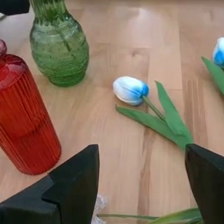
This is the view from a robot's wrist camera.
Q: From where the camera sits, does the red vase at (9, 111) lie nearer than the spot at pixel (85, 217)? Answer yes or no.
A: no
Q: The spot at pixel (140, 134) is how far from the camera?
A: I'd say 272 mm.
Q: The spot at pixel (140, 134) from the red vase at (9, 111), distance?
A: I get 145 mm.
Q: Okay, the spot at pixel (181, 70) versus the spot at pixel (160, 133): which one's closer to the camera?
A: the spot at pixel (160, 133)
Q: Tell me how far into the scene the spot at pixel (23, 175) sits, measured from the camera.
A: It's about 247 mm away.
Q: Has the spot at pixel (206, 126) got more than 700 mm of space between it and the camera? Answer yes or no.
A: no
